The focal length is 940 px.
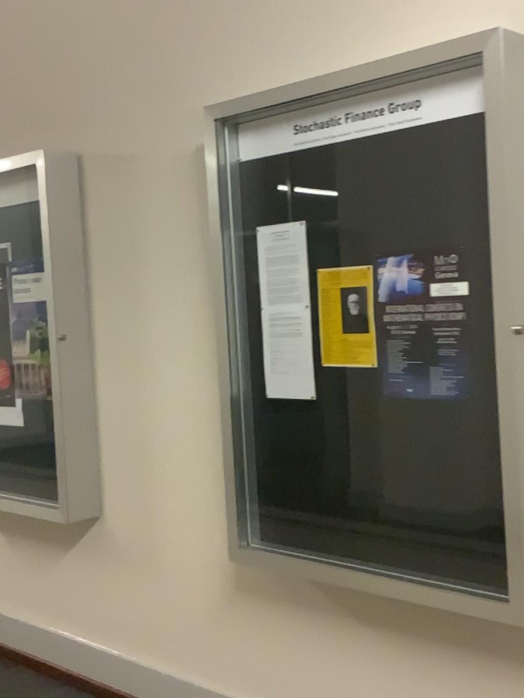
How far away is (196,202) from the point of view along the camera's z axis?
3.30 meters

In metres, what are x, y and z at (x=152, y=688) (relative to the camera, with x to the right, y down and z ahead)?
(-0.42, 1.30, 3.66)

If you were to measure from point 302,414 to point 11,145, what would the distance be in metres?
2.01

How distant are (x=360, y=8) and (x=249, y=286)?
0.92 m

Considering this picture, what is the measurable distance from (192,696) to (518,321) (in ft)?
6.58

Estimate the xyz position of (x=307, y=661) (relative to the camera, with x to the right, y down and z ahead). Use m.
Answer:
(0.15, 1.01, 3.09)

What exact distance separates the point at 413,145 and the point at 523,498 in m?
0.99

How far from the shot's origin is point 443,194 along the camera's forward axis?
251 cm

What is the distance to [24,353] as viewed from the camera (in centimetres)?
406

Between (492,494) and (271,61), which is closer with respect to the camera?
(492,494)

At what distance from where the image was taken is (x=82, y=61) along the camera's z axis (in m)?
3.71

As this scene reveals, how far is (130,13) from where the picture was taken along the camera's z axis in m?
3.49

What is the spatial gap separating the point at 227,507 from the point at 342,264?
97cm

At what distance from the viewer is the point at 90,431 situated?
380cm

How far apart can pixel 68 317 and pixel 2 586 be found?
144cm

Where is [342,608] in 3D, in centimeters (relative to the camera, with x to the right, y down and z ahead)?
(25, 81, 296)

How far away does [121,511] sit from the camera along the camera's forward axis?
3.76 meters

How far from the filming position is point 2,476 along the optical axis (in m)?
4.31

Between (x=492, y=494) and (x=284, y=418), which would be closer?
(x=492, y=494)

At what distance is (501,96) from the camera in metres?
2.36
